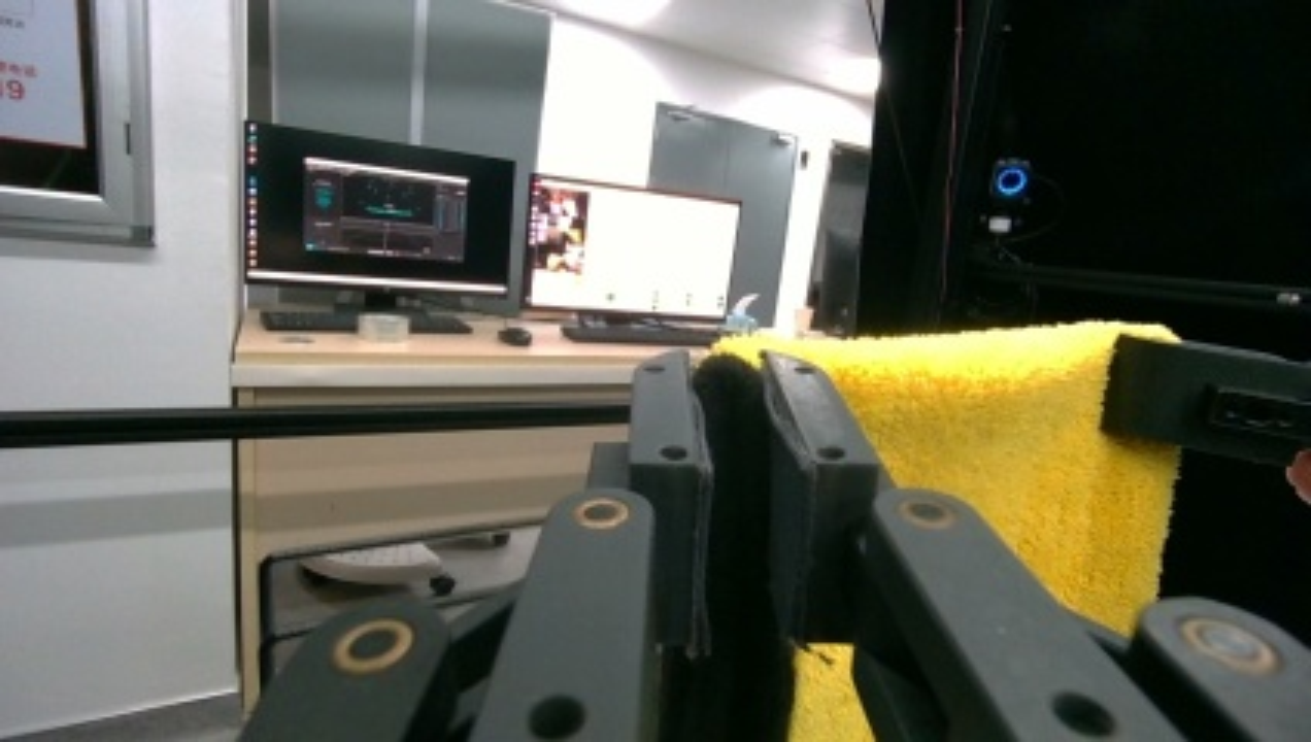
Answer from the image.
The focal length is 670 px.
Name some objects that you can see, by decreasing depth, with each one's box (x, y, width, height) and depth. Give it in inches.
- black keyboard: [560, 325, 160, 21]; 72.0 in
- black computer monitor: [523, 173, 219, 149]; 70.8 in
- black computer monitor: [241, 121, 275, 185]; 62.6 in
- black computer mouse: [498, 328, 34, 18]; 61.0 in
- black keyboard: [260, 309, 213, 25]; 54.4 in
- white tape roll: [359, 312, 49, 31]; 53.7 in
- wooden desk: [232, 312, 433, 399]; 51.6 in

